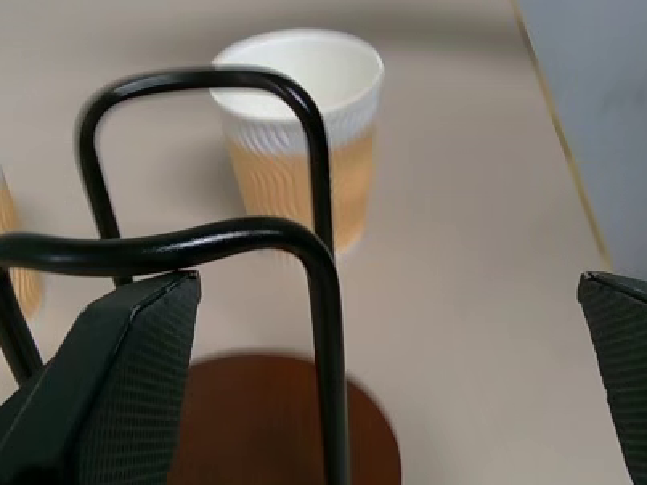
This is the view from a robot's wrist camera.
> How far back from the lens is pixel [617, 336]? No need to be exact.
4in from the camera.
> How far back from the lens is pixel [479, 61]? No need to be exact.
16in from the camera.
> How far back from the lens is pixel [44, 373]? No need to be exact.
3in from the camera.
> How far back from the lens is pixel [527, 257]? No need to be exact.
11in from the camera.
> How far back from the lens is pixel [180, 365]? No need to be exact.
4in from the camera.
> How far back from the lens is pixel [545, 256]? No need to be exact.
11in from the camera.
